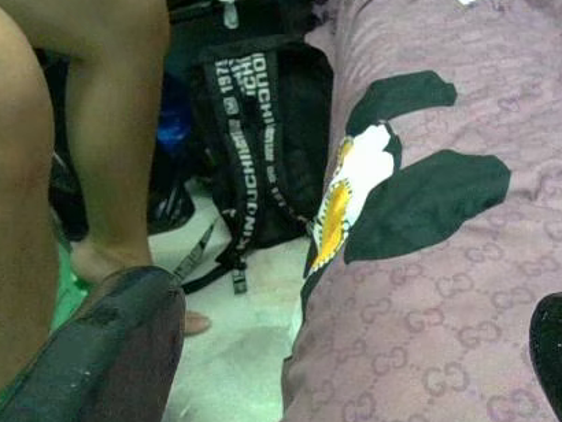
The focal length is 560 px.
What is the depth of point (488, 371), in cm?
19.3
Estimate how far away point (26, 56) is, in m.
0.39
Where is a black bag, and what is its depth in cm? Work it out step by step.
Location: (259, 91)
Edges: (255, 246), (262, 38)
Apparent size = sqrt((262 - 255)^2 + (246 - 38)^2) = 208 px
Physical size ≈ 36.5 cm
Distance from the camera = focal length * physical size / apparent size = 560 * 36.5 / 208 = 98.3 cm
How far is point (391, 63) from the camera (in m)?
0.51
